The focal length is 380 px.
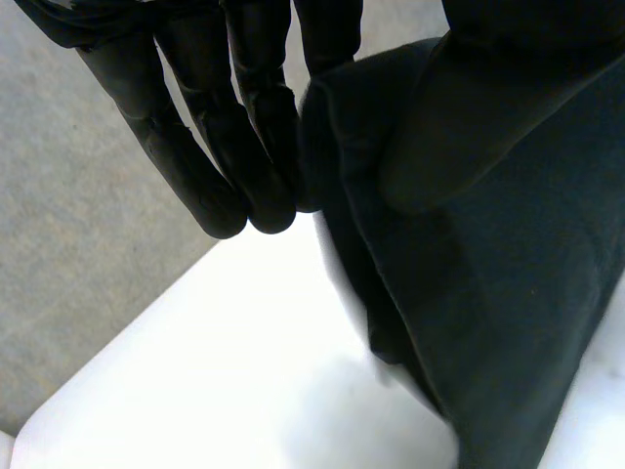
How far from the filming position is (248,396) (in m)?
0.411

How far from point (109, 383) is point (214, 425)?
290 millimetres

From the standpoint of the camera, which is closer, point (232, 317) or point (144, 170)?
point (232, 317)

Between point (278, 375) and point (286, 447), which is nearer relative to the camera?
point (286, 447)

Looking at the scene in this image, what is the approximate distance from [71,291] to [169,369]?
0.907 feet

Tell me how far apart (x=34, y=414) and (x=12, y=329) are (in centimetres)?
16.0

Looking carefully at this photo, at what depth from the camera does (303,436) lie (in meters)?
0.338

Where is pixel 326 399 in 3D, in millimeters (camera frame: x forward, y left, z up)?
(354, -12, -149)

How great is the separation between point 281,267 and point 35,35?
517 mm

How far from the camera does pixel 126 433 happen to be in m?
0.483

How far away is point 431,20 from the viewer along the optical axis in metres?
1.003

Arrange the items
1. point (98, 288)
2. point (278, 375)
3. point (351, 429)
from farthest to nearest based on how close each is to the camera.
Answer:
point (98, 288)
point (278, 375)
point (351, 429)

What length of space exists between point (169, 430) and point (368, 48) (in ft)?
2.880

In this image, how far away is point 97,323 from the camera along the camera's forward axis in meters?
0.701

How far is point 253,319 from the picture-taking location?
514mm

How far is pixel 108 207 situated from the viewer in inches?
26.72

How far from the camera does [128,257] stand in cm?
71.1

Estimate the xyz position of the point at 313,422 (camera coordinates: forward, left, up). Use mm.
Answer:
(342, -1, -166)

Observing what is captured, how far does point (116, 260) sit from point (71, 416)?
0.858ft

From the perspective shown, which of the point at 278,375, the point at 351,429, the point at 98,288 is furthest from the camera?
the point at 98,288

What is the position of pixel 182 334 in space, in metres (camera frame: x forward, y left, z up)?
(0.589, 0.202, -0.149)

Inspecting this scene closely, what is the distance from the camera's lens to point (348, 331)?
40.3 cm

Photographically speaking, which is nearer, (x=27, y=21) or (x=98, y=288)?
(x=27, y=21)
